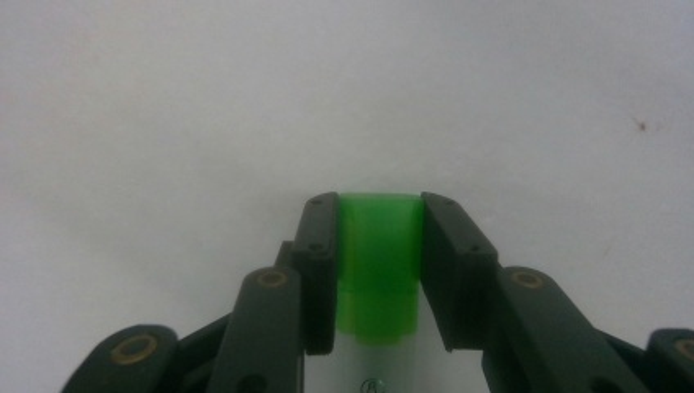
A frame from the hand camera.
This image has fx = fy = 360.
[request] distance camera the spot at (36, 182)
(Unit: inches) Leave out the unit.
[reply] 5.6
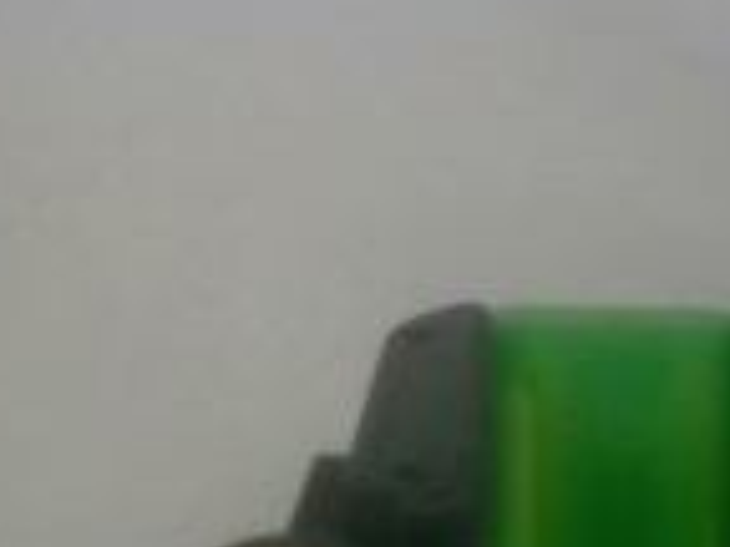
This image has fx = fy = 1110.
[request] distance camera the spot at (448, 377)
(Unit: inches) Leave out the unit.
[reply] 3.5
